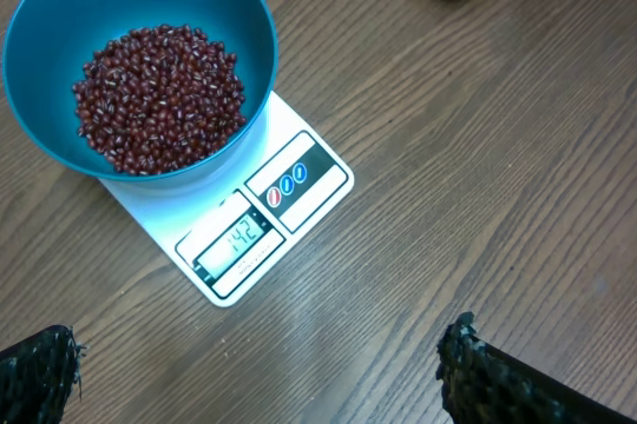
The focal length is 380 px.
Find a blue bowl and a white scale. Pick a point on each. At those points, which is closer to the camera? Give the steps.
Blue bowl: pixel (61, 28), depth ≈ 26.6 cm
White scale: pixel (229, 222), depth ≈ 29.7 cm
Depths: 26.6 < 29.7
Closer to the camera: blue bowl
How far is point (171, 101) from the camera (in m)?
0.277
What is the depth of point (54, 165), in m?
0.323
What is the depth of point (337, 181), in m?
0.310
